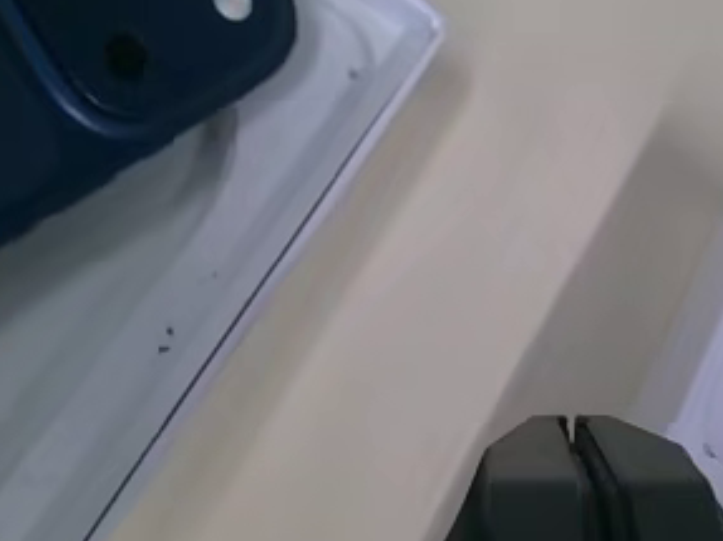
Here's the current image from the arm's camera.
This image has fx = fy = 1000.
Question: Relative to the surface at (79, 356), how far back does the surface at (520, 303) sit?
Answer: approx. 28 mm

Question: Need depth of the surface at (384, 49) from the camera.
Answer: approx. 199 mm

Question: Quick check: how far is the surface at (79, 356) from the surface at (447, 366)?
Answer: approx. 62 mm

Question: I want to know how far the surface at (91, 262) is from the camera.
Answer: approx. 166 mm

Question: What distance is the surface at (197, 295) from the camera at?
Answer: approx. 170 mm

